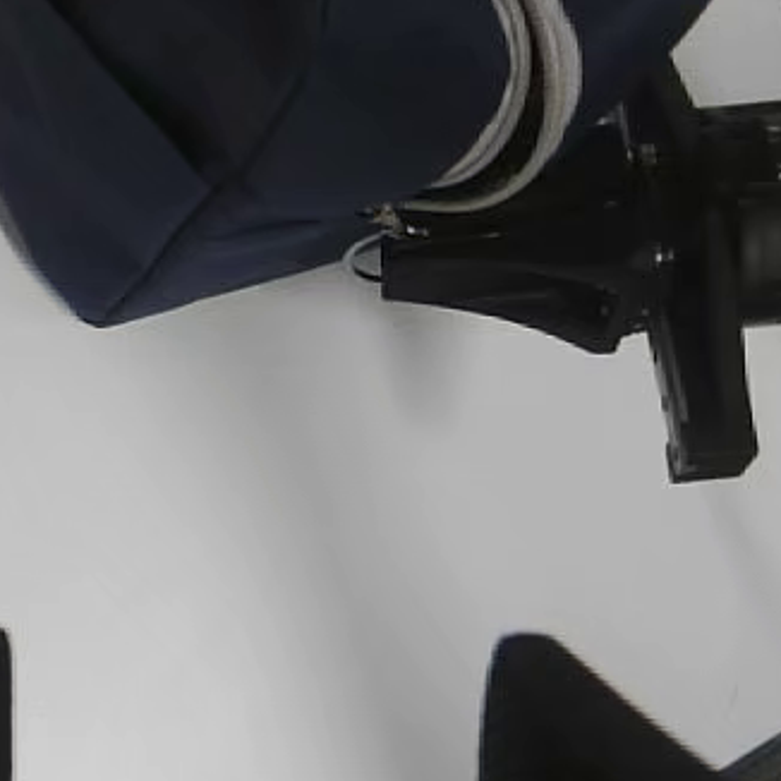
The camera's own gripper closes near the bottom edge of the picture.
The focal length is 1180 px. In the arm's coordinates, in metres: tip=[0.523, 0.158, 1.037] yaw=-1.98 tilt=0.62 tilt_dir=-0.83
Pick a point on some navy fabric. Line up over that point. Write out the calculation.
Navy fabric: pixel (195, 94)
Spot straight below the gripper: (11, 703)
Error right in the image ≈ 0.023 m
Error up in the image ≈ 0.142 m
Image right, in the arm's axes = (cos(yaw), sin(yaw)) = (cos(-1.98), sin(-1.98)) = (-0.398, -0.917)
Image up, in the arm's axes = (-sin(yaw), cos(yaw)) = (0.917, -0.398)
Move = error right * image right + error up * image up = 0.023 * (-0.398, -0.917) + 0.142 * (0.917, -0.398) = (0.121, -0.078) m
New position = tip + move = (0.523, 0.158) + (0.121, -0.078) = (0.644, 0.080) m
Distance to move = sqrt(0.121^2 + (-0.078)^2) = 0.144 m
Lined up before the move (within 0.02 m)? 0.144 >= 0.02, so no
